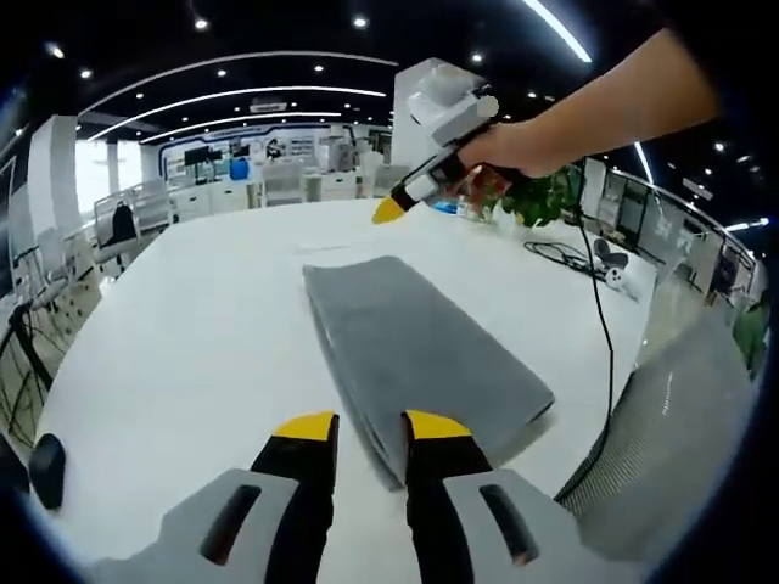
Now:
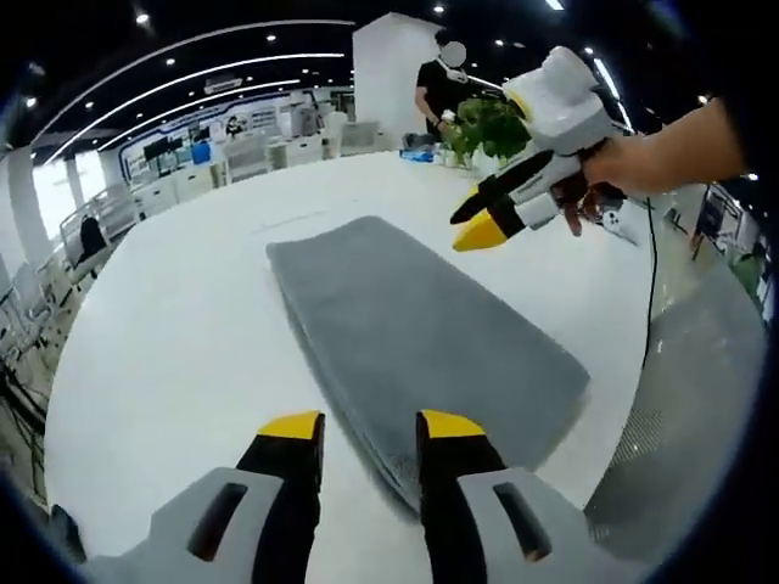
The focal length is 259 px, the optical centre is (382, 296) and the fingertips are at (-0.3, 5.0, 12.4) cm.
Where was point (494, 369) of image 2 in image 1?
[473, 382]
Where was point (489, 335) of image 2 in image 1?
[473, 357]
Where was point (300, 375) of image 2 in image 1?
[319, 376]
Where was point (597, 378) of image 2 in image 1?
[562, 402]
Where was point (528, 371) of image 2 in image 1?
[501, 388]
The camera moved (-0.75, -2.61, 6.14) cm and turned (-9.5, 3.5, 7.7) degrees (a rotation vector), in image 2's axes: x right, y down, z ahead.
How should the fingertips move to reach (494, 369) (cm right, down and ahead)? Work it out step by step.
Match in image 1: (473, 382)
Lens distortion: small
Corrected for the turn = (473, 382) rotated by (9.5, -3.5, -7.7) degrees = (460, 324)
Parallax in y = 324 − 369 = -45 px
Pixels from centre = 324 − 296 = 28 px
Depth = (focal length × move down − pixels from centre × move ahead) / parallax = (259 × (-2.61) − 28 × 6.14) / (-45) = (-675.99 − 171.92) / (-45) = -847.91 / (-45) = 18.8 cm
Right of the camera ≈ 9.1 cm
Down from the camera ≈ 5.9 cm
Offset = (right, down, depth) − fingertips = (9.1, 5.9, 18.8) − (-0.3, 5.0, 12.4) = (9.4, 0.9, 6.4) cm
Would closing now pinch that exact spot? no
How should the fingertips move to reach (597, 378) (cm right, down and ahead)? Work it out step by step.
Match in image 1: (562, 402)
Lens distortion: too large to triangulate
Estimated depth ≈ 17.5 cm
Right of the camera ≈ 20.8 cm
Down from the camera ≈ 8.0 cm
Offset = (right, down, depth) − fingertips = (20.8, 8.0, 17.5) − (-0.3, 5.0, 12.4) = (21.1, 3.0, 5.1) cm
Would closing now pinch that exact spot? no
